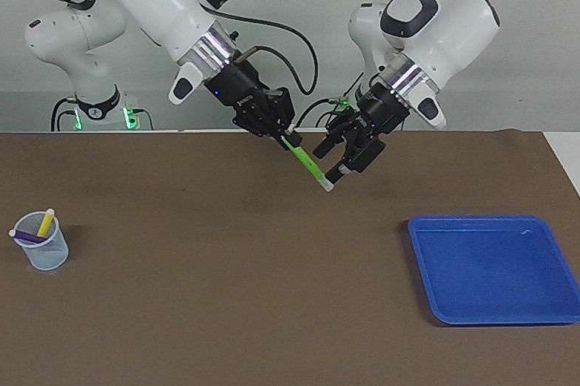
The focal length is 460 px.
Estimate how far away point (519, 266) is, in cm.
101.3
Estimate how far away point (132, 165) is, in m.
1.166
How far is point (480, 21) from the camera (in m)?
0.645
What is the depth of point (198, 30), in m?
0.635
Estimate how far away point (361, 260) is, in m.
1.016
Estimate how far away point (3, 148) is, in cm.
119.1
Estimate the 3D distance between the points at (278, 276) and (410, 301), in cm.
28.1
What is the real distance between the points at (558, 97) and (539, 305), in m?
1.513
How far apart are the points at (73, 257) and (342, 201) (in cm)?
63.8
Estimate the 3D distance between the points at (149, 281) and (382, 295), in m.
0.496
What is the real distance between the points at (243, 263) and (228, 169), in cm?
27.8
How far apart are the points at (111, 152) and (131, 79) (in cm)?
77.5
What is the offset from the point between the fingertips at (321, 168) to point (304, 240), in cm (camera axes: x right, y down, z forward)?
0.3, 13.7, 25.3
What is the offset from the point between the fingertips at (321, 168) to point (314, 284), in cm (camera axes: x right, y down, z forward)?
1.6, 22.9, 18.5
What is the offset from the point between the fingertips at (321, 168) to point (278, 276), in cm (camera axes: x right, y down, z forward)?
-6.1, 21.3, 19.6
